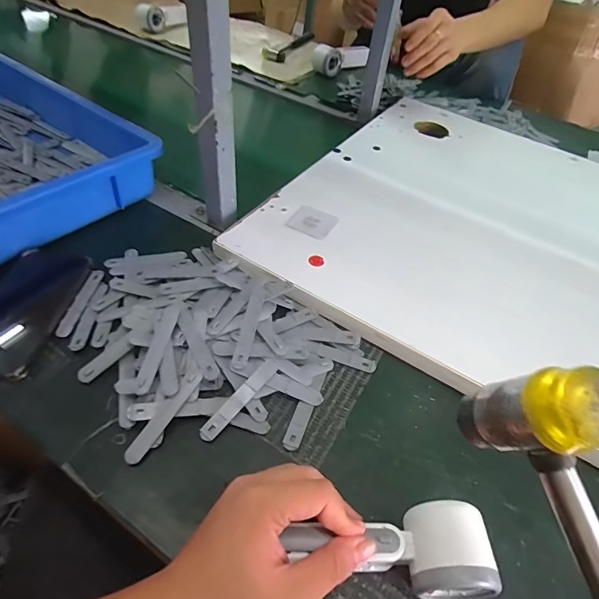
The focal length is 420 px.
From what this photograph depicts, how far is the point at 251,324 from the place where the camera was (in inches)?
16.53

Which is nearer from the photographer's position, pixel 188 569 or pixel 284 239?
pixel 188 569

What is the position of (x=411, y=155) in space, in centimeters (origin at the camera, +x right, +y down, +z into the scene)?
(18.9, -24.3, 70.2)

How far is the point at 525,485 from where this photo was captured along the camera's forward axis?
1.198ft

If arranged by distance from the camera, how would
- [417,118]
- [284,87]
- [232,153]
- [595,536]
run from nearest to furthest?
1. [595,536]
2. [232,153]
3. [417,118]
4. [284,87]

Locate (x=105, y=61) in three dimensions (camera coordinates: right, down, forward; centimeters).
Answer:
(-79.8, -97.5, 171.2)

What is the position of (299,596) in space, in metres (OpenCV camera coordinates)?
(0.000, 0.180, 0.252)

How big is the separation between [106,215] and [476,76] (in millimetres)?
874

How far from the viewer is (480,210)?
0.677 metres

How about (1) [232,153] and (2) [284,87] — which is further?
(2) [284,87]

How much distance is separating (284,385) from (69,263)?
34.9 centimetres

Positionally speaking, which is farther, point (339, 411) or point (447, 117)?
point (447, 117)

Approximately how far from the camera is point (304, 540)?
0.286m

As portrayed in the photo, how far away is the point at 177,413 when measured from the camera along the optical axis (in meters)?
0.371

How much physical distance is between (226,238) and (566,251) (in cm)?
52.5

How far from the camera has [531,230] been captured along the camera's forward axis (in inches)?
26.17

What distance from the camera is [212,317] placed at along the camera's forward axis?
0.422 metres

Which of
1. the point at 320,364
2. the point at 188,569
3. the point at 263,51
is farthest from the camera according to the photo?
the point at 263,51

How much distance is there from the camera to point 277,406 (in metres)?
0.398

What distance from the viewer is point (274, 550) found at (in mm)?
256

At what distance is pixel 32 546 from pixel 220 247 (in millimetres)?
383

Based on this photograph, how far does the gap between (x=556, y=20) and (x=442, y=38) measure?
2033 millimetres

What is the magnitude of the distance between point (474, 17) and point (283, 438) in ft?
3.132
